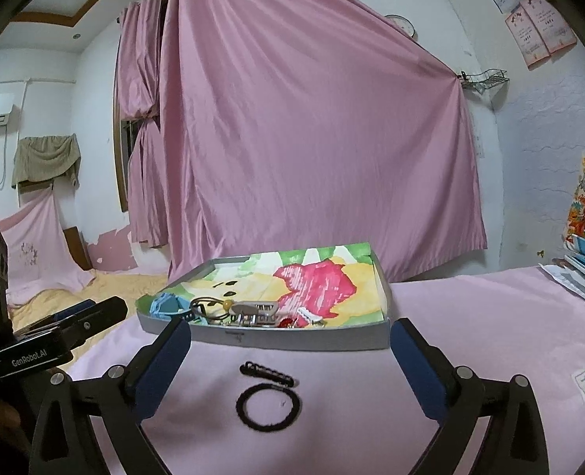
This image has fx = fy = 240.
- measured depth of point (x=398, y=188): 0.992 meters.
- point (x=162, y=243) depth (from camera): 1.445 meters.
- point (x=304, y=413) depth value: 0.158 meters.
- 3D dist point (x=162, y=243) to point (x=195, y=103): 0.917 meters.
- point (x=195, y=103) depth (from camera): 1.036 meters.
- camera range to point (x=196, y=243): 1.067 meters.
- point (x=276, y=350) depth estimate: 0.242 meters.
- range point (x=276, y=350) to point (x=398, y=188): 0.958 meters.
